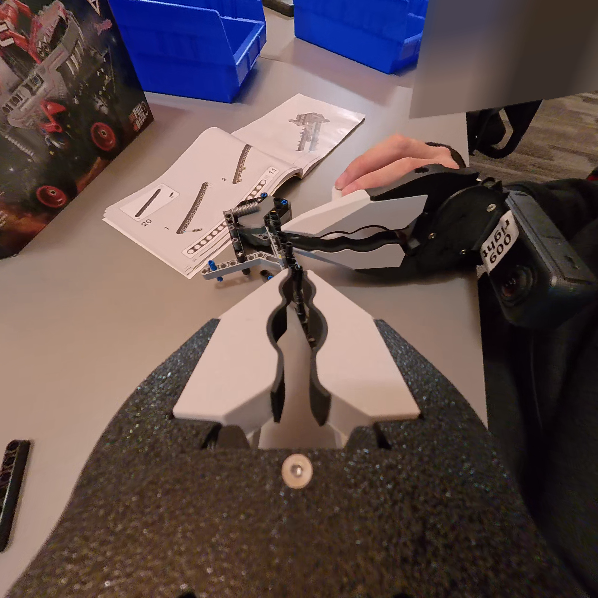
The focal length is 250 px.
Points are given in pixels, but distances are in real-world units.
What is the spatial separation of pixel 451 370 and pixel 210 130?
0.36 m

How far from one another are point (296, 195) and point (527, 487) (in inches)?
12.75

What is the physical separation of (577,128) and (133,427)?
340.6 centimetres

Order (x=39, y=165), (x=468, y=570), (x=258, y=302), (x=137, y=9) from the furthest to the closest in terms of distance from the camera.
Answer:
(x=137, y=9)
(x=39, y=165)
(x=258, y=302)
(x=468, y=570)

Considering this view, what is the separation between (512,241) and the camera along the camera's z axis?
0.559 feet

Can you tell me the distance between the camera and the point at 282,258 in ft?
0.59

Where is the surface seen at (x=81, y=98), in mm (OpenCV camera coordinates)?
(-224, -206, 258)

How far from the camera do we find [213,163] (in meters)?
0.29

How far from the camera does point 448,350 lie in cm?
21.4

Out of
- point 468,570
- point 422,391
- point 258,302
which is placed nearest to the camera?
point 468,570

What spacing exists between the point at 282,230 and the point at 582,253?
246mm

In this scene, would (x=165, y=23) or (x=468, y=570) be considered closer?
(x=468, y=570)

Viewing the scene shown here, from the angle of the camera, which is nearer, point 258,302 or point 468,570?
point 468,570

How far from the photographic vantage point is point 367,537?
0.04 metres

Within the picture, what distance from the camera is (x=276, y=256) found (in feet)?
0.64

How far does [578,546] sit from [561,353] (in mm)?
115

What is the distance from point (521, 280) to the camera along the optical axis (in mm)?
153

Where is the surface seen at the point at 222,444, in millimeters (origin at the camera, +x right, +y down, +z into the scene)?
(-18, 34, 58)

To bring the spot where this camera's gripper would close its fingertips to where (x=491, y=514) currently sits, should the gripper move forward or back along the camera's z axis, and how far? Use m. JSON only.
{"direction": "back", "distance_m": 0.105}

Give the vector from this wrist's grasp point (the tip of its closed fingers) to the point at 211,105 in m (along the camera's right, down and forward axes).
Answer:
(-0.137, -0.291, 0.243)

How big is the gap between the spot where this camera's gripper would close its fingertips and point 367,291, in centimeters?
10.9

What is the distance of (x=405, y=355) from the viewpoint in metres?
0.08

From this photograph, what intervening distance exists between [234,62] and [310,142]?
0.503 feet

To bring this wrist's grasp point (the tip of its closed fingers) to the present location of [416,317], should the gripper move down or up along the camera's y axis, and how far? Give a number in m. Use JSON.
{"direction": "down", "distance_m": 0.031}

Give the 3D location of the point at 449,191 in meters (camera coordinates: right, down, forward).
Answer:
(0.102, -0.073, 0.170)

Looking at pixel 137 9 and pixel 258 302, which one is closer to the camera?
pixel 258 302

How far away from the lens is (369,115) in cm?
41.4
